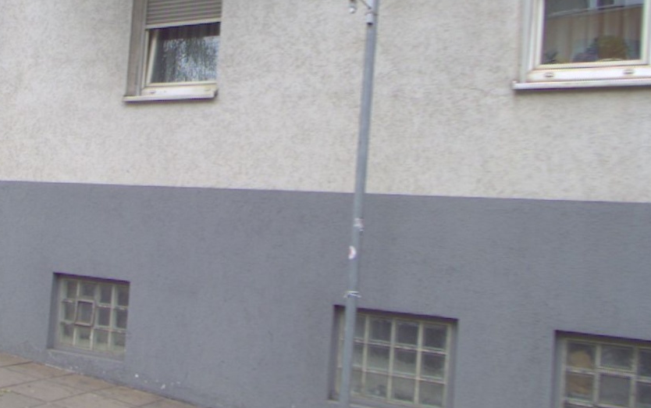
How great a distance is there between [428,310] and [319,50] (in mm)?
2104

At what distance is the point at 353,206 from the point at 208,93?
170 cm

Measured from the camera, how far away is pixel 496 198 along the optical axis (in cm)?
564

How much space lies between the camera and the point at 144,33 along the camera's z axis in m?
7.00

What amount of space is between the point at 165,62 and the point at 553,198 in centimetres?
370

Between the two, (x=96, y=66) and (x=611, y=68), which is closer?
(x=611, y=68)

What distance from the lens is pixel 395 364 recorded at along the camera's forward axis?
5.85 metres

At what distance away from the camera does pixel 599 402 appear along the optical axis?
5366 millimetres

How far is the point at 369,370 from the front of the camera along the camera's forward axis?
5.96m

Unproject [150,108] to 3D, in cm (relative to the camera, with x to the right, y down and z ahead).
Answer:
(-157, -82, 674)

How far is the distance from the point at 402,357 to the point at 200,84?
2816mm

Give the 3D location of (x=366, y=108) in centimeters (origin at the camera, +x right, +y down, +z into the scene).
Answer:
(27, -66, 570)

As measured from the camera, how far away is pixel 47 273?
22.8 feet

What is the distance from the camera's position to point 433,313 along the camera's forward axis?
225 inches

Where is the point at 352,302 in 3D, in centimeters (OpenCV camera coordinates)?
(17, 68, 563)

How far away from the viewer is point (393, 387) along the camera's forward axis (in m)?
5.85

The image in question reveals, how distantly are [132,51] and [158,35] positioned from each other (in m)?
0.33

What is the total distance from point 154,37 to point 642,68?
4020 millimetres

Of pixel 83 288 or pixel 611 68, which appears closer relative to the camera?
pixel 611 68

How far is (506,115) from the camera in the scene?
5.70 metres
